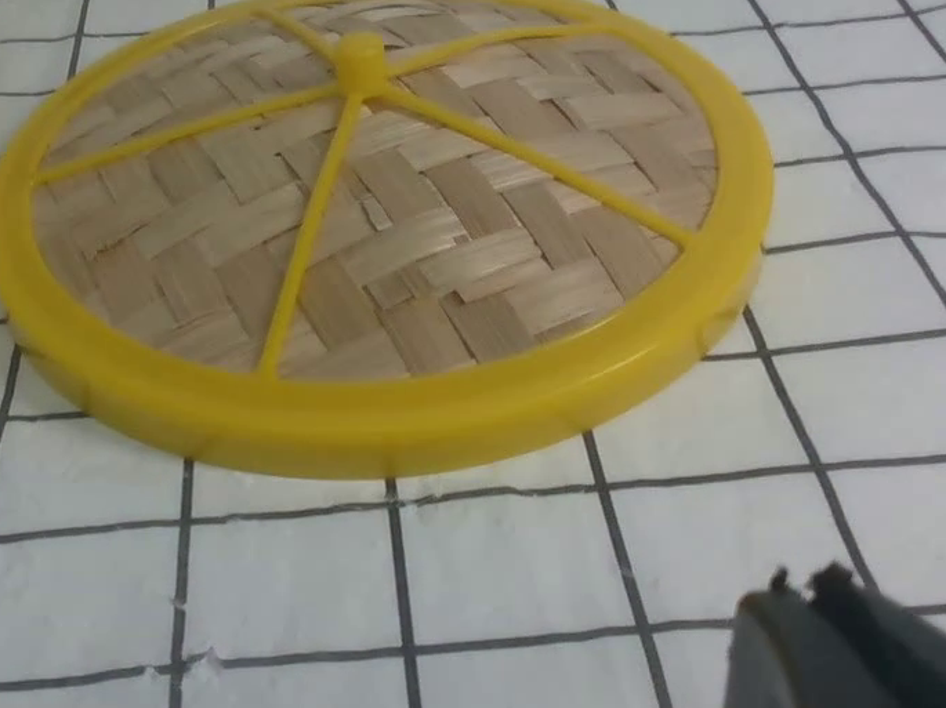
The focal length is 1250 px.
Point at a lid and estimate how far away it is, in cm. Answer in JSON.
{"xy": [297, 260], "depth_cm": 31.5}
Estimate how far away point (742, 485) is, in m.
0.285
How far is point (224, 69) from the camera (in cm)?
38.8
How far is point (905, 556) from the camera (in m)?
0.267
